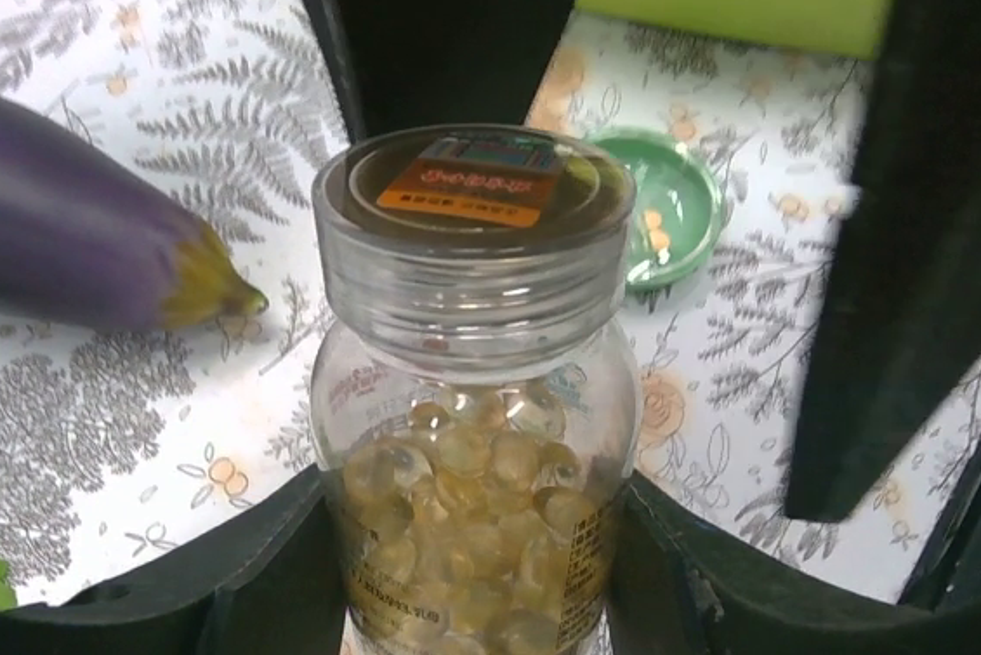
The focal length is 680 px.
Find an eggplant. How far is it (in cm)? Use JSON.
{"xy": [56, 233], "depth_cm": 22.7}
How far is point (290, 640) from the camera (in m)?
0.098
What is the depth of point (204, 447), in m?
0.259
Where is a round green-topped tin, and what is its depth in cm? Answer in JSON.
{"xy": [678, 211], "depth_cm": 28.6}
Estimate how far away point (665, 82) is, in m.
0.327
